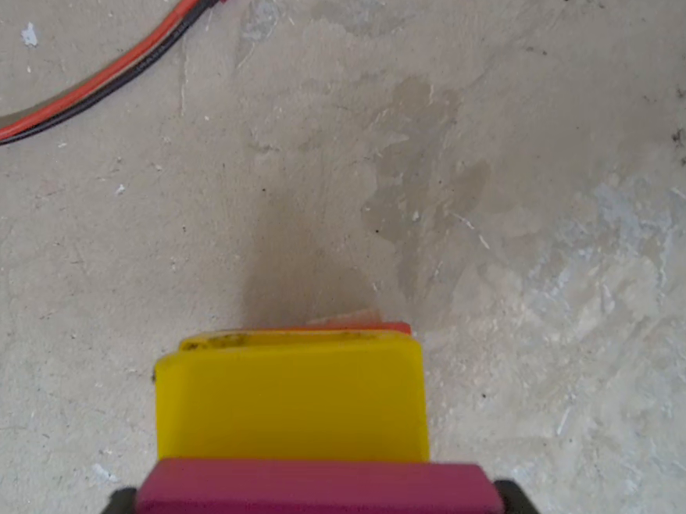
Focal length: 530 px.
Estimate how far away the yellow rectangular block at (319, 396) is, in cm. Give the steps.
Actual size ~ 5.7 cm
Edges: (155, 396), (424, 396)
Size in pixels = 424 - 155 = 269 px
Depth = focal length * actual size / size in pixels = 530 * 5.7 / 269 = 11.2 cm
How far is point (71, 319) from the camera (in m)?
0.188
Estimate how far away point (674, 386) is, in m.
0.184
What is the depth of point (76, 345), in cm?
18.6
